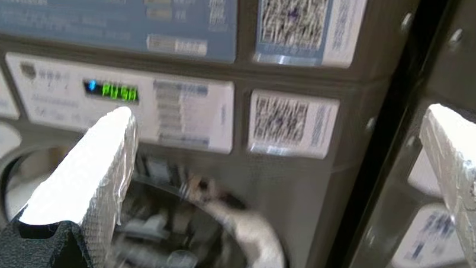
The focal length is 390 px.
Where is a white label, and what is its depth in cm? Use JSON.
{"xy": [183, 106], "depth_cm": 46.3}
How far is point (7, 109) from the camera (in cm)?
52.1
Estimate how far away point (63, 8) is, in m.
0.40
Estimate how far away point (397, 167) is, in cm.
48.5
